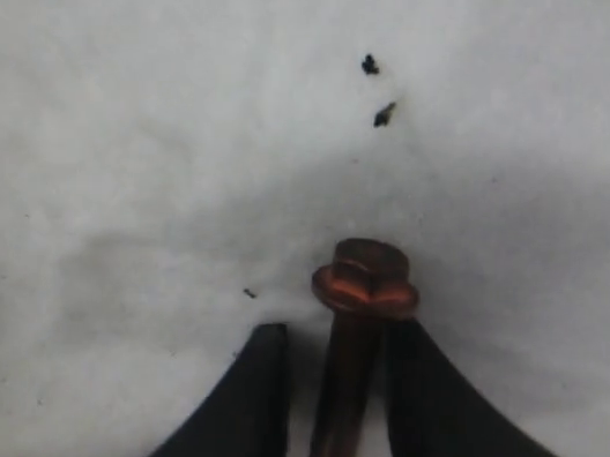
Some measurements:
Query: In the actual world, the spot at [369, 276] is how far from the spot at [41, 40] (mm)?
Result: About 72mm.
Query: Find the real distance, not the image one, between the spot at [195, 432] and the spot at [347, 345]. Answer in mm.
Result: About 39mm.
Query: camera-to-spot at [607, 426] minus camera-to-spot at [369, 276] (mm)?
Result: About 25mm.
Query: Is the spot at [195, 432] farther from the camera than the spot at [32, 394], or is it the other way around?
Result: The spot at [32, 394].
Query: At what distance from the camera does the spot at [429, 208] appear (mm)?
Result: About 112mm.
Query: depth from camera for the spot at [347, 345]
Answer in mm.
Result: About 111mm.
